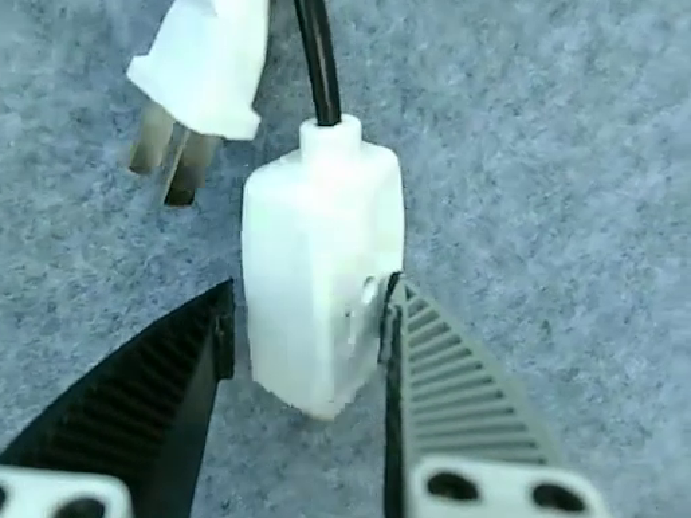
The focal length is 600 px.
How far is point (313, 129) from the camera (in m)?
0.106
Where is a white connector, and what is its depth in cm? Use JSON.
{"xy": [325, 205], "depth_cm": 10.6}
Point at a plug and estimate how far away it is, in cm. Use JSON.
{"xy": [199, 71], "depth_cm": 10.1}
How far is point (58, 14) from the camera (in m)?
0.101
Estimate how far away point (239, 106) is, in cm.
10.4
